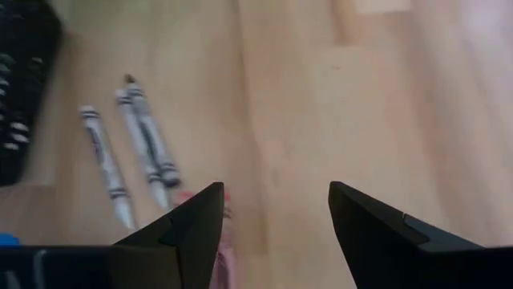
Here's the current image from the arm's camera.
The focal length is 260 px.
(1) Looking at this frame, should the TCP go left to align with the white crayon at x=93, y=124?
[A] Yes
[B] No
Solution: A
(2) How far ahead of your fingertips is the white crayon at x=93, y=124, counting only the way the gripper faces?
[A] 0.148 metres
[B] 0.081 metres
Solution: B
